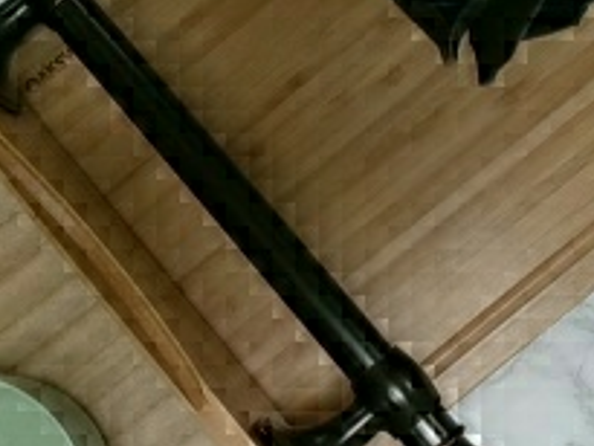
Query: Depth reading at the spot at (502, 432)?
Result: ~43.0 centimeters.
Query: How far back from the lens is the spot at (175, 340)?
Result: ~34.5 centimeters.
Query: The spot at (427, 172): less than 20 centimeters from camera? Answer yes or no.
Result: No.
Query: Tell me the distance from the viewpoint to the spot at (560, 302).
Result: ~42.4 centimeters.
Query: The spot at (15, 99) to the spot at (502, 432), how far?
Result: ~27.7 centimeters.
Query: How long would a straight line from the spot at (560, 302) to the spot at (247, 360) be?
Result: ~15.2 centimeters.
Query: From this vantage point, how far off is the spot at (247, 360)?
Result: ~43.1 centimeters.
Query: What's the spatial distance between the spot at (427, 172) and the spot at (201, 253)?
Result: ~11.8 centimeters.
